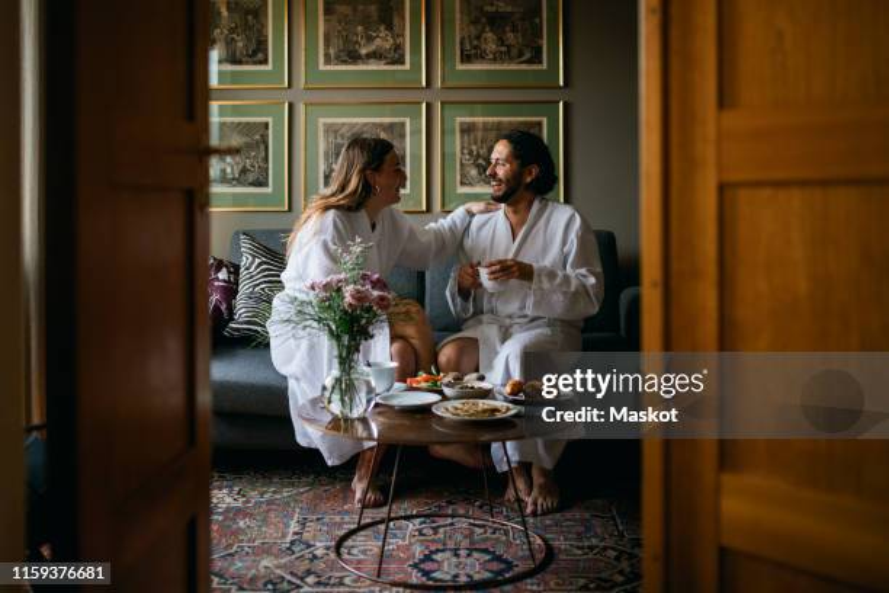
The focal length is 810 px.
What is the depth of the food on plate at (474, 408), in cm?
243.0
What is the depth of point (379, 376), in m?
2.625
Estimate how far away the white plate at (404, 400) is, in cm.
260.4
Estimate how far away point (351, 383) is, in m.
2.486
